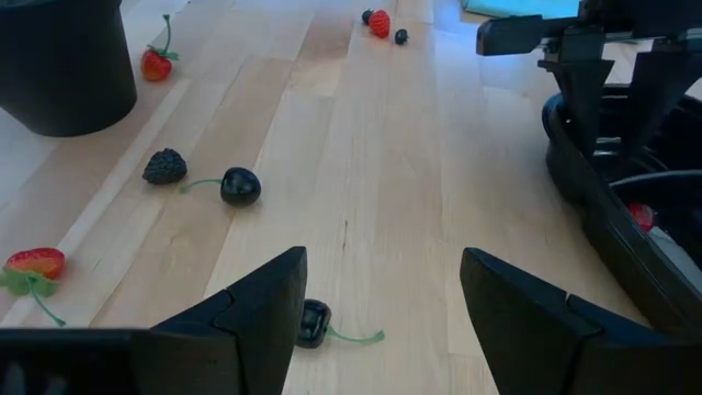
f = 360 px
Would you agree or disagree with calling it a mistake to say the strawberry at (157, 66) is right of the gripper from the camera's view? agree
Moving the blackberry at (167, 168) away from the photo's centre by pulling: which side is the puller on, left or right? left
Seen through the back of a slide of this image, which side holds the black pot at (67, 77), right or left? right
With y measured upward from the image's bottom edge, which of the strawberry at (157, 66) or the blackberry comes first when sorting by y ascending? the blackberry
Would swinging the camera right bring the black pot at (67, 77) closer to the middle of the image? no
